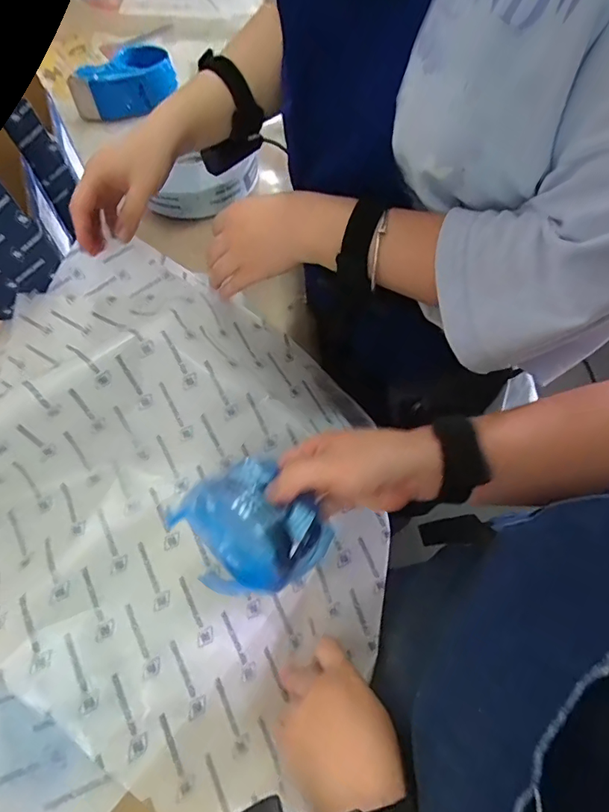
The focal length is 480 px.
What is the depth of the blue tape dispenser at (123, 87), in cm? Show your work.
Endpoints: (76, 106), (173, 64)
Physical size ≈ 15.9 cm
Apparent size = √((173 − 76)² + (106 − 64)²) = 106 px
Depth = focal length × physical size ÷ apparent size = 480 × 15.9 ÷ 106 = 72.0 cm
